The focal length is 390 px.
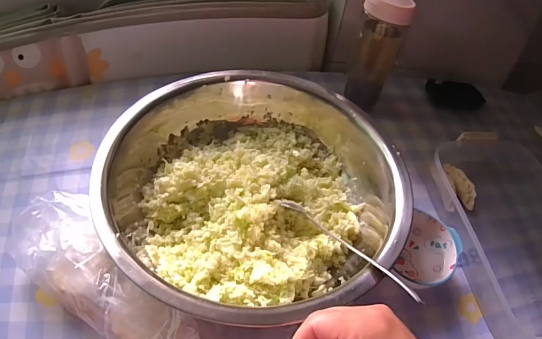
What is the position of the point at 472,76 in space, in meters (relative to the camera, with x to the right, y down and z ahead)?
(0.365, -0.184, 0.643)

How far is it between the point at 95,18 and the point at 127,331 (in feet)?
1.412

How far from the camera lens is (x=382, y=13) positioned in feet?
1.450

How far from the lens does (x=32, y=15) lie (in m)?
0.500

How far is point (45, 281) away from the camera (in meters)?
0.317

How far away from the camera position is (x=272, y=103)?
48.1 centimetres

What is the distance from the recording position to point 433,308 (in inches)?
14.65

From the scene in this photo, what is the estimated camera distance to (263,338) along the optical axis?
1.077 ft

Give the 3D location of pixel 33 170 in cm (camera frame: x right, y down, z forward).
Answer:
(-30.0, -1.0, 43.5)

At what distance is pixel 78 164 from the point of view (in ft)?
1.468

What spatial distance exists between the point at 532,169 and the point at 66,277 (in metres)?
0.660

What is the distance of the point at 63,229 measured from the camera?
33.7cm

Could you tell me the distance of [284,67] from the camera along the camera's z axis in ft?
1.993

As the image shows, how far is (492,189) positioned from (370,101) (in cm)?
22.0

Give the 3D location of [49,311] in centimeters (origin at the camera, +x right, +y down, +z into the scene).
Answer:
(-22.1, 13.1, 32.5)
